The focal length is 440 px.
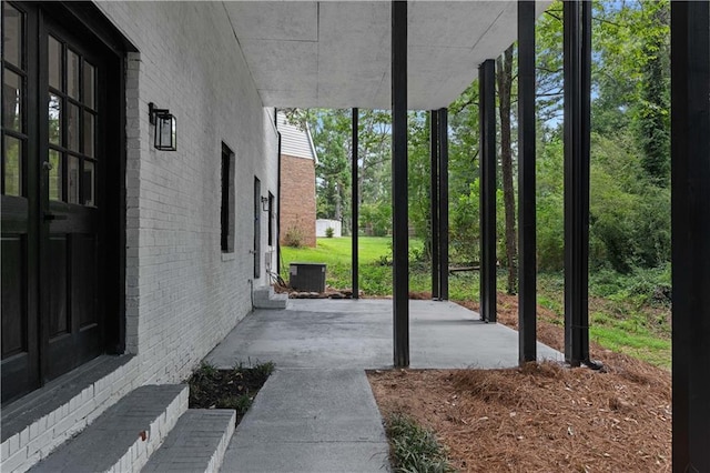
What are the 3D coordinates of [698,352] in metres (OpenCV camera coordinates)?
(1.36, 0.46, 1.74)

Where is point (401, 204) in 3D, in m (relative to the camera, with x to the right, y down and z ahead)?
(0.43, -0.29, 4.08)

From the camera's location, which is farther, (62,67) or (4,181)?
(62,67)

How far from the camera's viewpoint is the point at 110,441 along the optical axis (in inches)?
73.9

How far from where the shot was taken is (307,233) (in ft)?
56.5

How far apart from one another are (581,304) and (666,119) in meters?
10.1

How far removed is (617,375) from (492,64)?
464 centimetres

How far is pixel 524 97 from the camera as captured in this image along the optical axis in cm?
422

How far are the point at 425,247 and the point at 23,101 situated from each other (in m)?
12.0

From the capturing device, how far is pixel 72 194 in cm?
228

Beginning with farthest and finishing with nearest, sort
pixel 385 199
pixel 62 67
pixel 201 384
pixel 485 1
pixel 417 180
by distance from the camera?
pixel 385 199
pixel 417 180
pixel 485 1
pixel 201 384
pixel 62 67

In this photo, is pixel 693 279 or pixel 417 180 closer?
pixel 693 279

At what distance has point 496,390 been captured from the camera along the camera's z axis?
3.36m

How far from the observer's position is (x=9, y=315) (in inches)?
70.1

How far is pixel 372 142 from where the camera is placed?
14742mm

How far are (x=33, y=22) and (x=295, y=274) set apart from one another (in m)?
8.28

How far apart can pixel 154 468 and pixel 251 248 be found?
5.27 meters

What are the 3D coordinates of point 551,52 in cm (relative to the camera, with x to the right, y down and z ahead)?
(564, -526, 1255)

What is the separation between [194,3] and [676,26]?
143 inches

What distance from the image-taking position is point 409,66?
22.1 ft

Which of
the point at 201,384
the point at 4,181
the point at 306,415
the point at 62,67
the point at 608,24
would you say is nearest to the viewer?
the point at 4,181

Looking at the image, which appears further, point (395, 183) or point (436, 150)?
point (436, 150)

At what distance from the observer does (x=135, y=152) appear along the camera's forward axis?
2678mm
